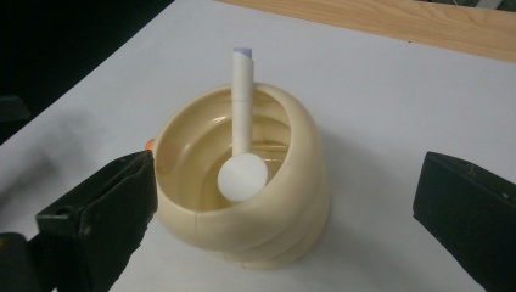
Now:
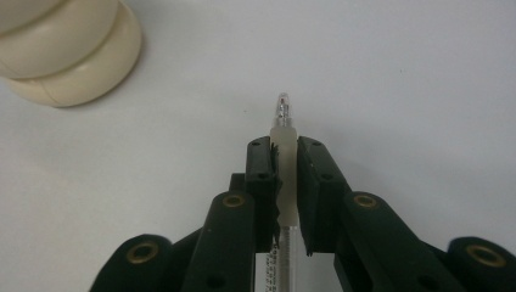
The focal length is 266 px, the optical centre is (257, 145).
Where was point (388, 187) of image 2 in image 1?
out of view
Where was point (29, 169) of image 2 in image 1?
out of view
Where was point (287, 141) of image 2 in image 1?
out of view
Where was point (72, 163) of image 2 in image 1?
out of view
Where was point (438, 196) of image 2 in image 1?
out of view
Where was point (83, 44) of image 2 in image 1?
[295, 240]
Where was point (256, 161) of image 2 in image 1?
out of view
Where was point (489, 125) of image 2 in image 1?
out of view
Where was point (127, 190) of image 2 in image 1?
out of view
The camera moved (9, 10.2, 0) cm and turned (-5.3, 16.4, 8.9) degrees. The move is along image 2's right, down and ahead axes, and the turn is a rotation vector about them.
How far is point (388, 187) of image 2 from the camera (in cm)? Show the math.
Match in image 1: out of view, so can't triangulate
Depth: about 15.1 cm
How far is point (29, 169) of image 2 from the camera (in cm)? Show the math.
Match in image 1: out of view, so can't triangulate
Depth: about 18.0 cm
